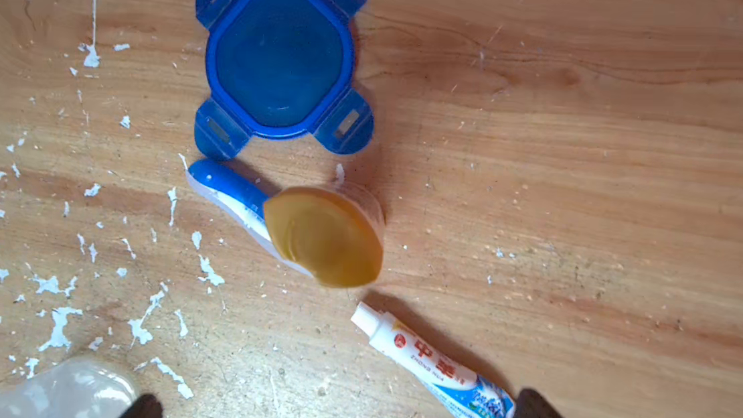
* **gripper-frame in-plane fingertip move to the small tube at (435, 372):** right by 0.05 m, then down by 0.10 m
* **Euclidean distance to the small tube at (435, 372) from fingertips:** 0.15 m
